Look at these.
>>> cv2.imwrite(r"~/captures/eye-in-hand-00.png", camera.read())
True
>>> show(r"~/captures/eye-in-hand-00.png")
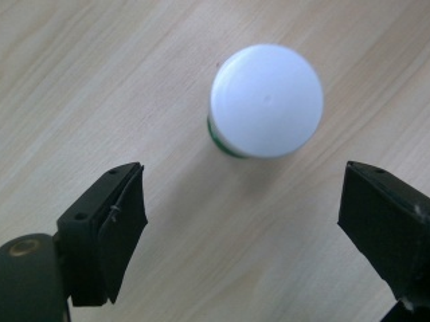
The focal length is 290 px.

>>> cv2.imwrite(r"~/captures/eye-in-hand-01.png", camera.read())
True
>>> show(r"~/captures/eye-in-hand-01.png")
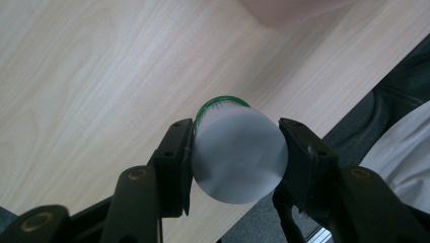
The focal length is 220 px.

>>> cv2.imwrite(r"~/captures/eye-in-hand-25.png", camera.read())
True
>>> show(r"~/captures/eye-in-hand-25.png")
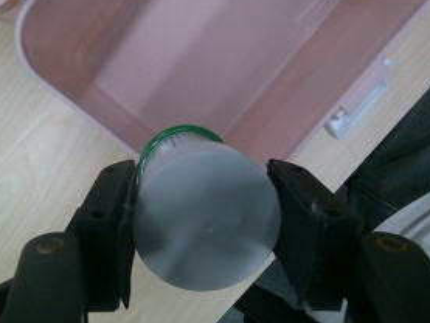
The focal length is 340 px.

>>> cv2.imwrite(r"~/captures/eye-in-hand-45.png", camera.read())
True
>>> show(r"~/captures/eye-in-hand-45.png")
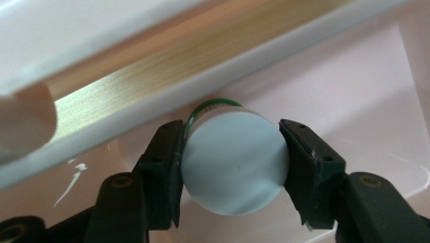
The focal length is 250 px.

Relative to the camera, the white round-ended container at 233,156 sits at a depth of 8.8 centimeters.
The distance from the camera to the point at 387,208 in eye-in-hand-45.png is 5.9 centimeters.
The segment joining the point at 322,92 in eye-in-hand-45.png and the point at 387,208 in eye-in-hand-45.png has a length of 11.9 centimeters.
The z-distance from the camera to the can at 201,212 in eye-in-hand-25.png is 8.8 centimeters.
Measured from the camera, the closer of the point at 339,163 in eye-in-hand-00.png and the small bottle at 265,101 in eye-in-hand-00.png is the small bottle at 265,101 in eye-in-hand-00.png.
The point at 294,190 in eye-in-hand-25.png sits 8.9 centimeters from the camera.
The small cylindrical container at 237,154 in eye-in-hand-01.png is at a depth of 8.8 centimeters.
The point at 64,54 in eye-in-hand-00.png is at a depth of 14.9 centimeters.
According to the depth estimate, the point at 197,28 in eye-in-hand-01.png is 21.1 centimeters from the camera.
